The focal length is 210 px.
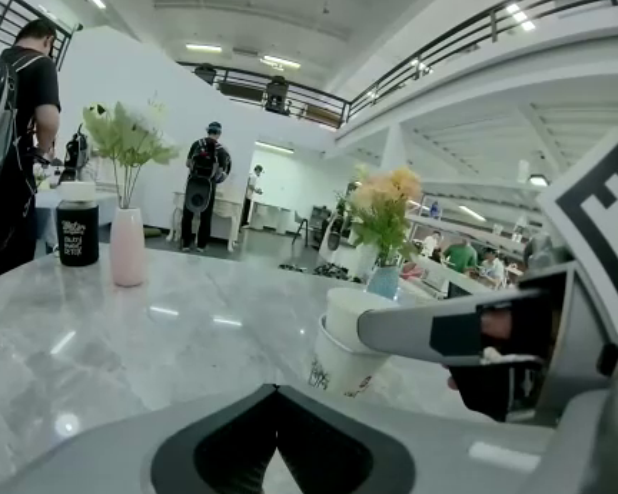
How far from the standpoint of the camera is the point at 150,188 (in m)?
2.654

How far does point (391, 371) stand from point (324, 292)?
0.842ft

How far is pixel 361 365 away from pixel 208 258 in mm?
464

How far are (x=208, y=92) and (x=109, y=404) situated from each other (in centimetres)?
389.9

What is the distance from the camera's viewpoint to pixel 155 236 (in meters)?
2.758

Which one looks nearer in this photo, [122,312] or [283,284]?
[122,312]

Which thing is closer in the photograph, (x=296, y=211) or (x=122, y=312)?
(x=122, y=312)

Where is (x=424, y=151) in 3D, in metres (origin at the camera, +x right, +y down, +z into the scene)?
(1.957, -1.646, 3.454)

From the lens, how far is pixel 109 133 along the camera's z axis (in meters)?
0.227

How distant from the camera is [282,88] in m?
4.264

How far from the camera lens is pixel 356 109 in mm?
4455

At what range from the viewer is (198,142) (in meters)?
2.411

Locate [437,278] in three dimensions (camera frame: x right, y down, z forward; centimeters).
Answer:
(181.3, 39.8, 286.7)

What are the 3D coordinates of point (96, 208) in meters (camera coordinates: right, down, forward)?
(-0.386, -0.088, 0.292)

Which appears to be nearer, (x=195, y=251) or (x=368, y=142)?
(x=195, y=251)

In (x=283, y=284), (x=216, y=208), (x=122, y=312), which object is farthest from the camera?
(x=216, y=208)

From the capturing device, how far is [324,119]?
4700 millimetres

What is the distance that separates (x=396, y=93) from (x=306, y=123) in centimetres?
229.2

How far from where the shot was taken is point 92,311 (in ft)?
0.627

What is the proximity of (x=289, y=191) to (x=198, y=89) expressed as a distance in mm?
2817

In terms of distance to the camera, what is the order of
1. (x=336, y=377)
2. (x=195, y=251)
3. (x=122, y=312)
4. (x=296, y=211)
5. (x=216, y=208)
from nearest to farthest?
(x=336, y=377)
(x=122, y=312)
(x=195, y=251)
(x=216, y=208)
(x=296, y=211)

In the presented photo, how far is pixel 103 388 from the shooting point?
0.112 metres

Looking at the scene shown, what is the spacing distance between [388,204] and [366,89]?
15.970 feet
